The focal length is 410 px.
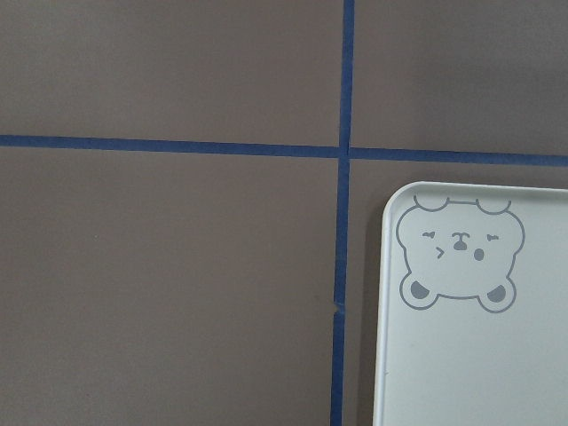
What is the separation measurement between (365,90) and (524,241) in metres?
0.193

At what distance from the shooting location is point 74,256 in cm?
35.8

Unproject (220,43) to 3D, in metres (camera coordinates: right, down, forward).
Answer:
(-0.056, -0.151, 0.363)

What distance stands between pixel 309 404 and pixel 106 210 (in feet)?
0.796

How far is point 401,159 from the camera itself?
363mm

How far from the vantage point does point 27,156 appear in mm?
359

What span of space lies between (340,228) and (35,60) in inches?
12.02

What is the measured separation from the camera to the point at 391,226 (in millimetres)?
358

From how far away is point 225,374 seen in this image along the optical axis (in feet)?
1.171

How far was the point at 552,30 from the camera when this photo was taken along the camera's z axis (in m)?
0.367

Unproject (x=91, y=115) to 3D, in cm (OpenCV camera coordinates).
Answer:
(-16.8, -8.7, 36.1)

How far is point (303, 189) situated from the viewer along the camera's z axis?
361 mm

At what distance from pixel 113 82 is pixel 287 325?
0.261 meters

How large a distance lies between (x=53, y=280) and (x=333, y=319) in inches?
9.63

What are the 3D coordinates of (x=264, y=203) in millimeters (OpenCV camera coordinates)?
(-17, -10, 361)

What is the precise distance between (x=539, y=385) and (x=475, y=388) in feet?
0.187

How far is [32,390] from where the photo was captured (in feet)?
1.163

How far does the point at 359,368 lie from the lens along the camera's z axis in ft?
1.175
